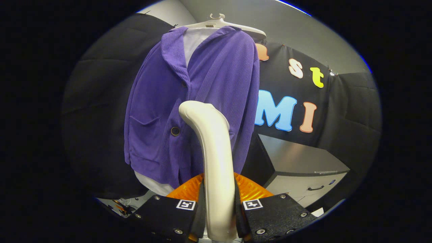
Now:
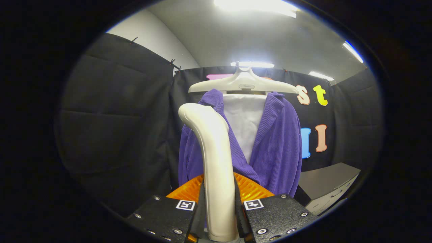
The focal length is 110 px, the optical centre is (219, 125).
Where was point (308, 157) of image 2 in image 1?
[289, 131]
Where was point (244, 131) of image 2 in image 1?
[194, 45]
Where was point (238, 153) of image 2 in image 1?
[176, 57]
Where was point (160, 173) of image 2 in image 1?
hidden
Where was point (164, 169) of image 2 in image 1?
hidden
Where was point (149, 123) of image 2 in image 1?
[137, 68]
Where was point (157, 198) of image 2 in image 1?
on the gripper
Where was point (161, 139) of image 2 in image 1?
hidden
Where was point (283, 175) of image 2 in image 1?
[223, 91]
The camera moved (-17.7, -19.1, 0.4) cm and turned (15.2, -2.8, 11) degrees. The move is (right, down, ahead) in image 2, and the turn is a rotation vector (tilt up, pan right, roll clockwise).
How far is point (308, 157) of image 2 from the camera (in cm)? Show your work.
Same point in image 1: (289, 131)
Lens distortion: too large to triangulate
Estimated depth ≈ 71.2 cm
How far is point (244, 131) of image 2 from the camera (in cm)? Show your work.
Same point in image 1: (194, 45)
Lens distortion: too large to triangulate
Estimated depth ≈ 29.4 cm
